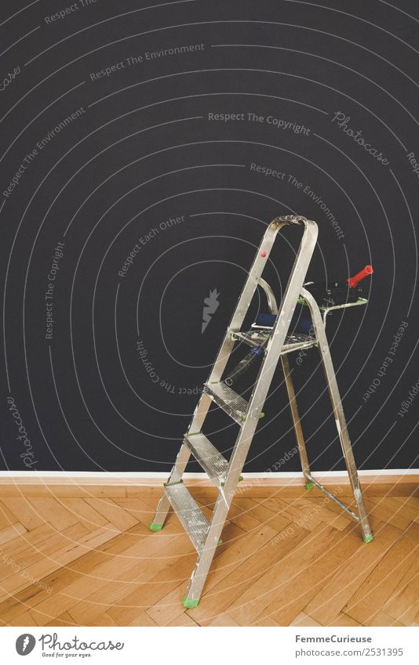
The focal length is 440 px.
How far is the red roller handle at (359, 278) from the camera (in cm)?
153.0
